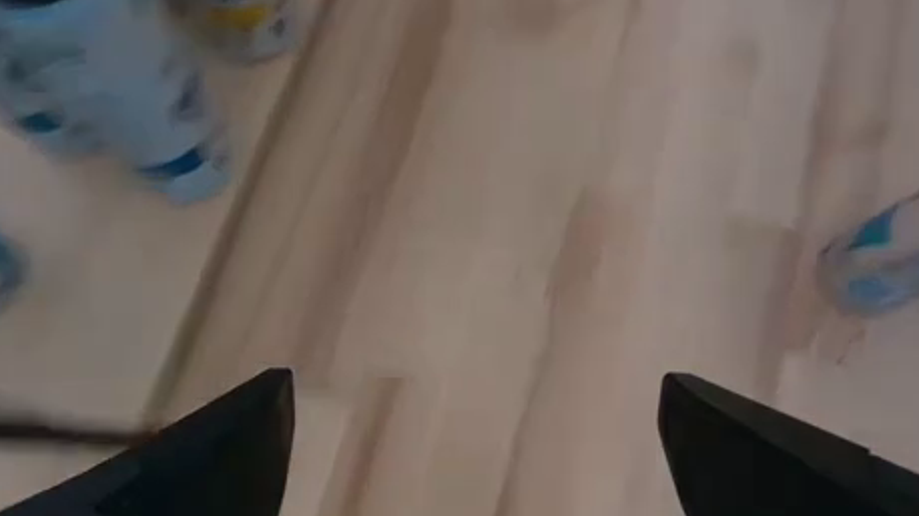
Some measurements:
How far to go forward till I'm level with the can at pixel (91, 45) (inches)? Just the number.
5.6
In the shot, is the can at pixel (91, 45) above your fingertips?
yes
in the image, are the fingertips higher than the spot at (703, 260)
no
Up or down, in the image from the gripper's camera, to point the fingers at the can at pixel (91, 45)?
up
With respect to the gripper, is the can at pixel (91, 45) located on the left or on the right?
left
